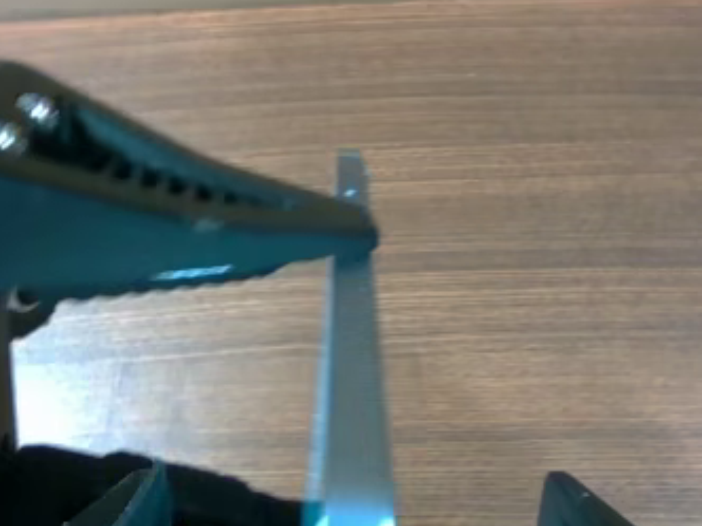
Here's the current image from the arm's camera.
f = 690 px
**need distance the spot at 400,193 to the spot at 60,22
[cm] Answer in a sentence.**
The segment joining the spot at 400,193 and the spot at 60,22 has a length of 31.3 centimetres.

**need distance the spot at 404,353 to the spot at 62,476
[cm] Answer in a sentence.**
The segment joining the spot at 404,353 and the spot at 62,476 has a length of 25.0 centimetres.

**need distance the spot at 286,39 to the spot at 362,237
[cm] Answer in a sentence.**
The segment joining the spot at 286,39 and the spot at 362,237 has a length of 42.6 centimetres.

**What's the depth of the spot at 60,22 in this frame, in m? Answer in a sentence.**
From the lens, the spot at 60,22 is about 0.535 metres away.

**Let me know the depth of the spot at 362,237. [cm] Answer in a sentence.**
The depth of the spot at 362,237 is 12.3 centimetres.

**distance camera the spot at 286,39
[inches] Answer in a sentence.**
In camera coordinates, the spot at 286,39 has a depth of 20.2 inches.

